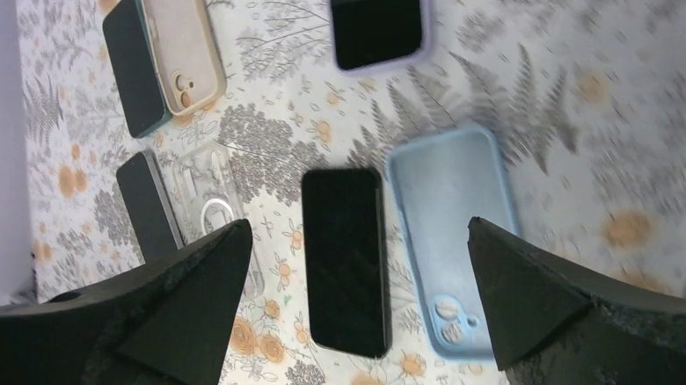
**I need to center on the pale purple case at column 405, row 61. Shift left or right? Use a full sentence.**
To line up with the pale purple case at column 405, row 61, the gripper must shift right.

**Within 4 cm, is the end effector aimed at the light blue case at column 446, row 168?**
nope

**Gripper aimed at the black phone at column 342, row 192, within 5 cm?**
nope

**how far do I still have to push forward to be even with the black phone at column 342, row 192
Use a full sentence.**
The approach-axis offset between the TCP and the black phone at column 342, row 192 is 9.9 cm.

